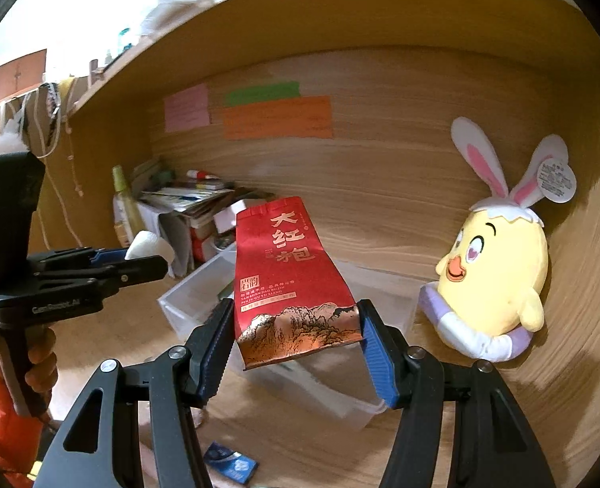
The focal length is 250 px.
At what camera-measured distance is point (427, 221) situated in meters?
0.326

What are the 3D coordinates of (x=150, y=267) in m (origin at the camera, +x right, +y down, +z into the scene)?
(-0.109, 0.017, 0.156)

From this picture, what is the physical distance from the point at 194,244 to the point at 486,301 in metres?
0.444

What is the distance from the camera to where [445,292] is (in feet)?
0.766

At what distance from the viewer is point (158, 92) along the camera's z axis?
1.274 feet

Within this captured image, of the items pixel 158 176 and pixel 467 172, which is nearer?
pixel 467 172

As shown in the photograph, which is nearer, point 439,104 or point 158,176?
point 439,104

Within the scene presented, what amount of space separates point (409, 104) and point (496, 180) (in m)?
0.146

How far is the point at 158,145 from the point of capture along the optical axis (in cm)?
49.6

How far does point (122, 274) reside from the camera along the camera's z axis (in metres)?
0.135

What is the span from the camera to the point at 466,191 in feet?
0.909

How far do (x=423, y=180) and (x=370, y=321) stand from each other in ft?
0.918

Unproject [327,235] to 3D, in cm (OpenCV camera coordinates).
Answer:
(4.6, -1.4, 41.6)

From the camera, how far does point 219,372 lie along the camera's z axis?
7.8 cm

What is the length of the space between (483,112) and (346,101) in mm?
192

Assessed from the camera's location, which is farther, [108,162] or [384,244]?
[108,162]

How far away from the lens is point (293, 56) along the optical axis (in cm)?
28.7

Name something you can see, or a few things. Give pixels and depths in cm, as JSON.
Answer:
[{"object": "red tea packet", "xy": [287, 274], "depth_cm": 12.3}, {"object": "roll", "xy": [150, 244], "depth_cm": 16.9}]
